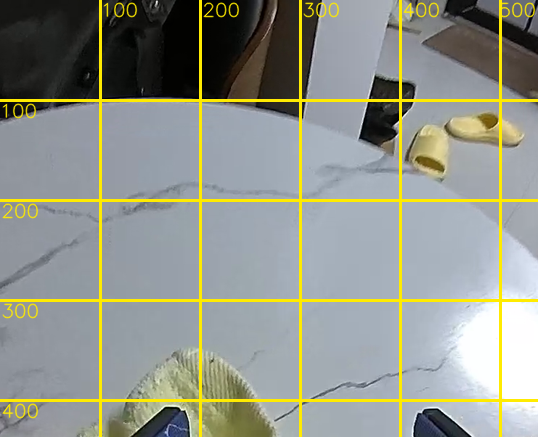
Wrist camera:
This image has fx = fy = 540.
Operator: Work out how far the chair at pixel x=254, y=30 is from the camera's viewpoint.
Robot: 24.6 inches
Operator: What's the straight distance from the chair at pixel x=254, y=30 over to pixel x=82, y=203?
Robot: 15.4 inches
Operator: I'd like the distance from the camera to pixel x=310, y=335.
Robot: 10.3 inches
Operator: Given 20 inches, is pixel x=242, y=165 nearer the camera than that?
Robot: yes
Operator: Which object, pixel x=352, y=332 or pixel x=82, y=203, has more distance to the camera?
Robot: pixel x=82, y=203
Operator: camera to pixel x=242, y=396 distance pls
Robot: 8.1 inches
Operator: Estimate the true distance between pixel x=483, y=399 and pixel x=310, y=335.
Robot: 3.7 inches
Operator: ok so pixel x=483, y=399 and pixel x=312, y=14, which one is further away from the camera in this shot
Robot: pixel x=312, y=14
